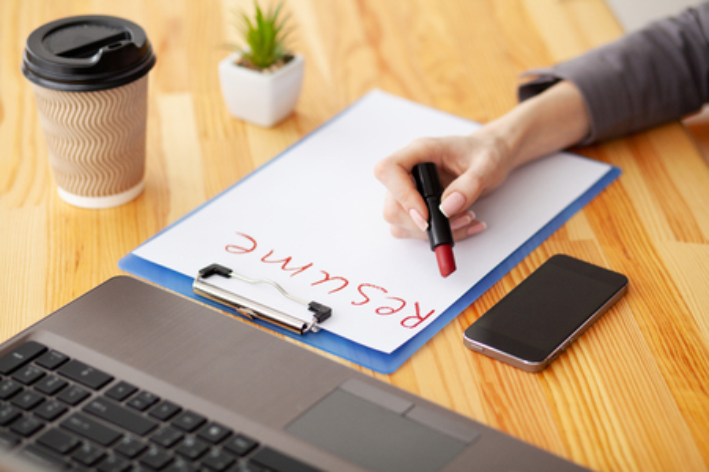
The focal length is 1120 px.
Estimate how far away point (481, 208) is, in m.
0.839
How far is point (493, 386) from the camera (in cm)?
68.5
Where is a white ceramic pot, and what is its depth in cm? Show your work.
Pixel: (260, 90)
Edges: (222, 90), (300, 92)
Apparent size = √((300 - 222)² + (92 - 90)²) = 78 px
True size ≈ 6.3 cm
Depth = focal length × true size / apparent size = 1120 × 6.3 / 78 = 90.5 cm
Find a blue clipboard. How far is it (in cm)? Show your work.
Pixel: (345, 343)
Edges: (123, 268), (619, 173)
Apparent size = √((619 - 123)² + (268 - 173)²) = 505 px
True size ≈ 32.2 cm
Depth = focal length × true size / apparent size = 1120 × 32.2 / 505 = 71.4 cm
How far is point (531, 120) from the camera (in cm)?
89.0
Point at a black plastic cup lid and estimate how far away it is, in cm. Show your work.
Pixel: (87, 54)
Edges: (22, 59), (152, 49)
Apparent size = √((152 - 22)² + (59 - 49)²) = 130 px
True size ≈ 8.9 cm
Depth = focal length × true size / apparent size = 1120 × 8.9 / 130 = 76.7 cm
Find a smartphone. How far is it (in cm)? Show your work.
Pixel: (545, 312)
Edges: (476, 351), (616, 272)
Apparent size = √((616 - 476)² + (351 - 272)²) = 161 px
True size ≈ 10.4 cm
Depth = focal length × true size / apparent size = 1120 × 10.4 / 161 = 72.3 cm
